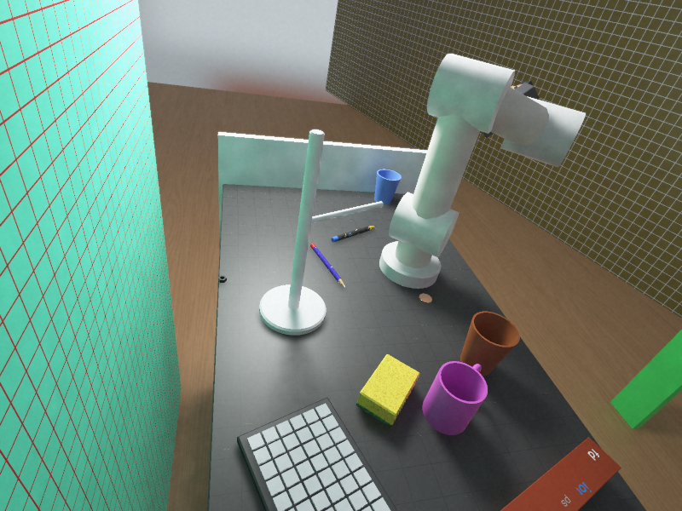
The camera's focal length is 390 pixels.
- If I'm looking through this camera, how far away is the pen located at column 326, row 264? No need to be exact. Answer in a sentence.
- It's 80 cm away.
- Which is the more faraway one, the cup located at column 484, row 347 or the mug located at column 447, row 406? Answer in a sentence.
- I think the cup.
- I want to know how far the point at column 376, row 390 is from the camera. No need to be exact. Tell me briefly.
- Somewhere near 55 cm.
